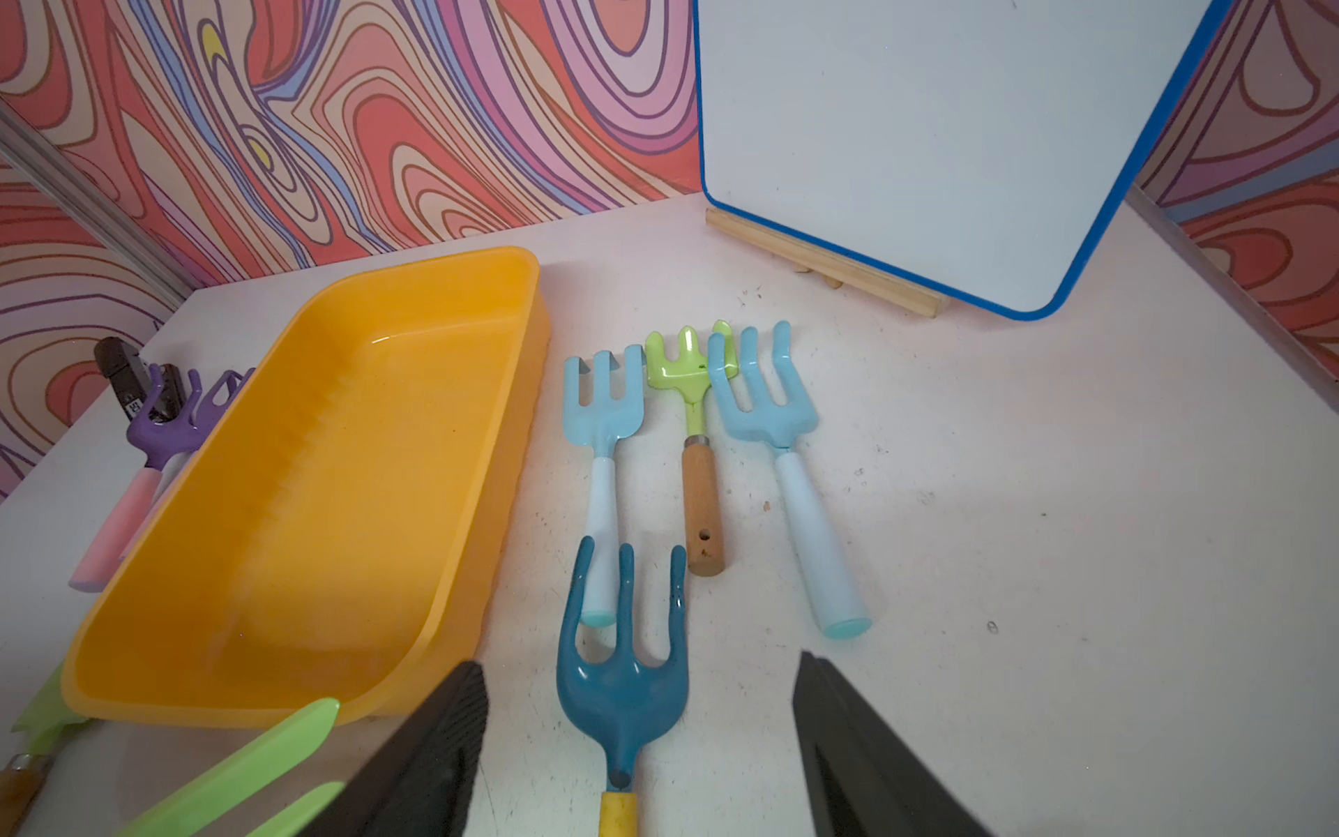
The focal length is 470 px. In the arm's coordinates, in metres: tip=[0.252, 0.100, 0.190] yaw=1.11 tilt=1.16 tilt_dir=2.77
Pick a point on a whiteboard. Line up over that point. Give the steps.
Whiteboard: pixel (932, 134)
Where the gripper would land: (723, 773)
Error right in the picture ≈ 0.162 m
Error up in the picture ≈ 0.276 m
Picture right, in the arm's axes = (cos(yaw), sin(yaw)) = (cos(1.11), sin(1.11)) = (0.445, 0.896)
Picture up, in the arm's axes = (-sin(yaw), cos(yaw)) = (-0.896, 0.445)
Move = error right * picture right + error up * picture up = 0.162 * (0.445, 0.896) + 0.276 * (-0.896, 0.445) = (-0.175, 0.268) m
Target = tip + move = (0.252, 0.100) + (-0.175, 0.268) = (0.077, 0.368) m
Length of the move = sqrt((-0.175)^2 + 0.268^2) = 0.320 m
Lined up before moving (within 0.02 m)? 0.320 >= 0.02, so no
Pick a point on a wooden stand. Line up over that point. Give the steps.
Wooden stand: pixel (839, 268)
Where the gripper would land: (723, 773)
Error right in the picture ≈ 0.121 m
Error up in the picture ≈ 0.290 m
Picture right, in the arm's axes = (cos(yaw), sin(yaw)) = (cos(1.11), sin(1.11)) = (0.445, 0.896)
Picture up, in the arm's axes = (-sin(yaw), cos(yaw)) = (-0.896, 0.445)
Move = error right * picture right + error up * picture up = 0.121 * (0.445, 0.896) + 0.290 * (-0.896, 0.445) = (-0.206, 0.237) m
Target = tip + move = (0.252, 0.100) + (-0.206, 0.237) = (0.046, 0.337) m
Length of the move = sqrt((-0.206)^2 + 0.237^2) = 0.314 m
Lined up before moving (within 0.02 m)? 0.314 >= 0.02, so no
